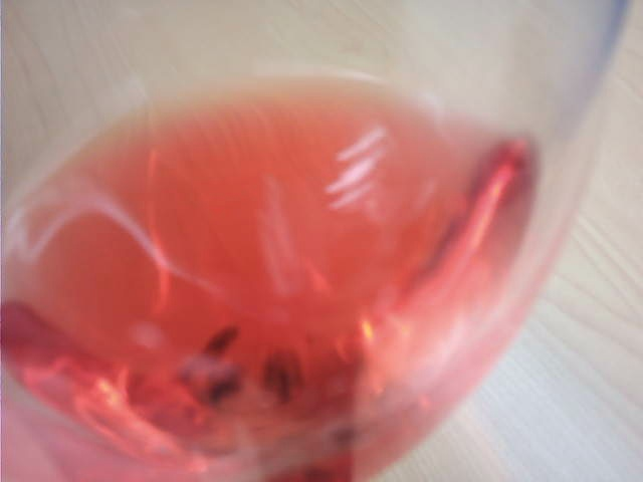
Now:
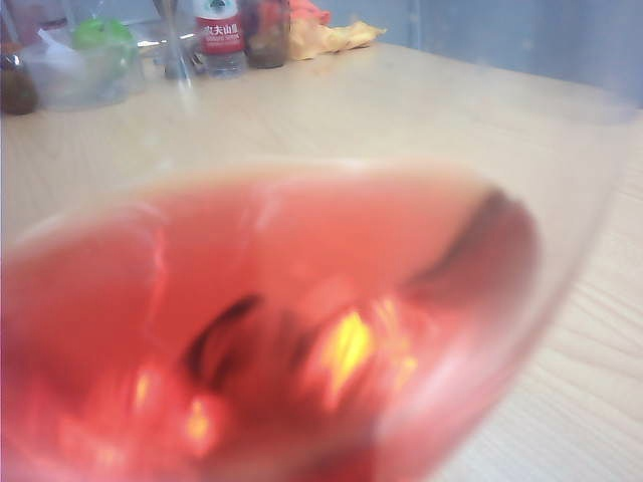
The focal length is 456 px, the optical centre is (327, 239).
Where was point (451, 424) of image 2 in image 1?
[458, 372]
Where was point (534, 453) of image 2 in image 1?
[526, 408]
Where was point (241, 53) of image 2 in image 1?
out of view
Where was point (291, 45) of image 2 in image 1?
out of view
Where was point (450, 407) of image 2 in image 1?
[458, 354]
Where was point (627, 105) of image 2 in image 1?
out of view
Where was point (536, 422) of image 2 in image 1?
[532, 379]
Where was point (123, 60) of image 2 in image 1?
out of view
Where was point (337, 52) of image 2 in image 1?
out of view
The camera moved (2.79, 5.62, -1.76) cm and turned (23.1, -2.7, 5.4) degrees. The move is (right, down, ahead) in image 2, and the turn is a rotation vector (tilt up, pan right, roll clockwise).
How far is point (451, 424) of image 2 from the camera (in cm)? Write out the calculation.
In image 1: (458, 372)
Lens distortion: small
Corrected for the turn = (458, 372) rotated by (-23.1, 2.7, -5.4) degrees = (541, 598)
Shift in y = 598 − 424 = 174 px
Pixels from centre = 598 − 239 = 359 px
Depth = (focal length × move down − pixels from centre × move ahead) ÷ shift = (456 × 5.62 − 359 × (-1.76)) ÷ 174 = (2562.72 − (-631.84)) ÷ 174 = 3194.56 ÷ 174 = 18.4 cm
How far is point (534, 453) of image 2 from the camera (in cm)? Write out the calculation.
In image 1: (526, 408)
Lens distortion: small
Corrected for the turn = (526, 408) rotated by (-23.1, 2.7, -5.4) degrees = (644, 649)
Shift in y = 649 − 453 = 196 px
Pixels from centre = 649 − 239 = 410 px
Depth = (focal length × move down − pixels from centre × move ahead) ÷ shift = (456 × 5.62 − 410 × (-1.76)) ÷ 196 = (2562.72 − (-721.6)) ÷ 196 = 3284.32 ÷ 196 = 16.8 cm
